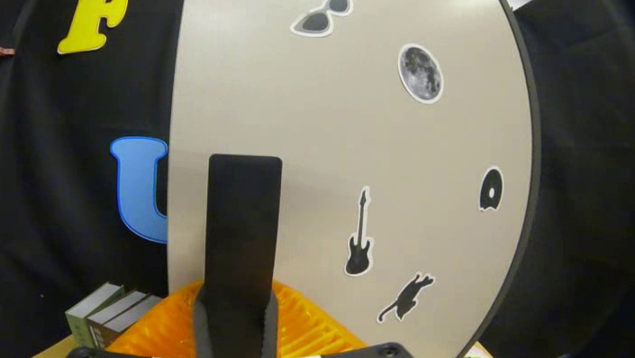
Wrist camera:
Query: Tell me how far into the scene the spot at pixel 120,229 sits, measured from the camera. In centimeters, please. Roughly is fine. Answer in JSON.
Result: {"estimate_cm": 64}
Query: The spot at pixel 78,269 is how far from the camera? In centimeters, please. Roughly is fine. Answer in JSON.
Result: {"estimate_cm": 61}
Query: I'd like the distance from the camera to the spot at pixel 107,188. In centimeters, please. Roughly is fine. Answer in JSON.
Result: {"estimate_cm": 62}
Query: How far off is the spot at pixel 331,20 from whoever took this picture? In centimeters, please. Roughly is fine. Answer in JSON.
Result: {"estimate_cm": 15}
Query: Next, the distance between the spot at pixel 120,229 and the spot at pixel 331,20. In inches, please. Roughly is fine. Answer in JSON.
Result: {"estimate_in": 30}
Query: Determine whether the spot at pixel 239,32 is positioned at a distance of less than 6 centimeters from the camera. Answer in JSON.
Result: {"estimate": false}
